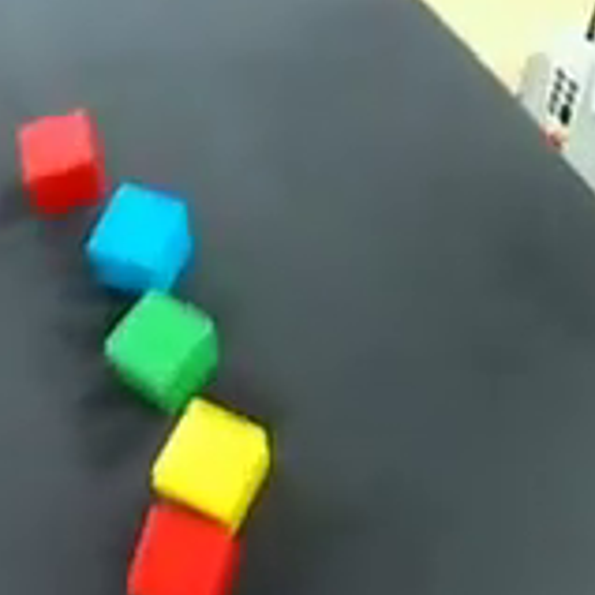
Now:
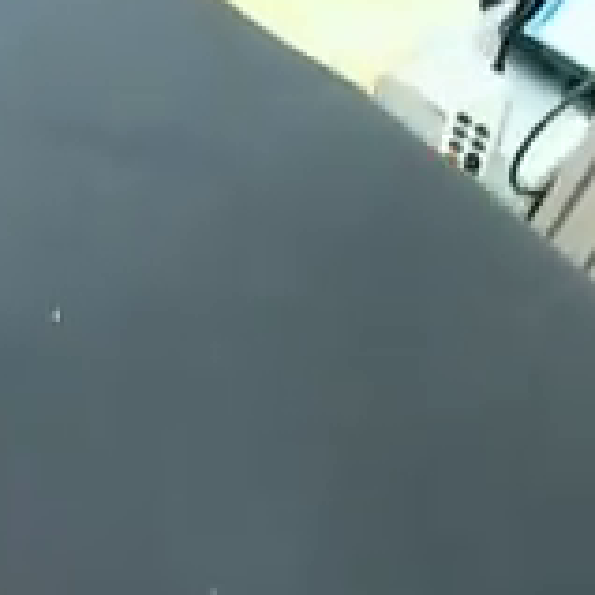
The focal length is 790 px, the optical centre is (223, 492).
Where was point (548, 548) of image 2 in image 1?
[420, 188]
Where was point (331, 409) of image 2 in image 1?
[318, 103]
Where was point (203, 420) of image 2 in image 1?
[251, 95]
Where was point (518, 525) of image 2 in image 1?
[405, 174]
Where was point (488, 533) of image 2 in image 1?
[386, 172]
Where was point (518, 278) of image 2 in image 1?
[451, 72]
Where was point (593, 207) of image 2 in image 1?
out of view
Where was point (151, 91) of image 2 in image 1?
out of view
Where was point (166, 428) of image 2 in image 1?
[231, 95]
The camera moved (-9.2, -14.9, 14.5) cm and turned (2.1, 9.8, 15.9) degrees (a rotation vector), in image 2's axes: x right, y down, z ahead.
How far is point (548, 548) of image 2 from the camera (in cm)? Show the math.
Same point in image 1: (420, 188)
Lens distortion: too large to triangulate
Depth by eye ≈ 19.3 cm
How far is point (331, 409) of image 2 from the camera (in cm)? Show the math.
Same point in image 1: (318, 103)
Lens distortion: too large to triangulate
Depth by eye ≈ 20.3 cm
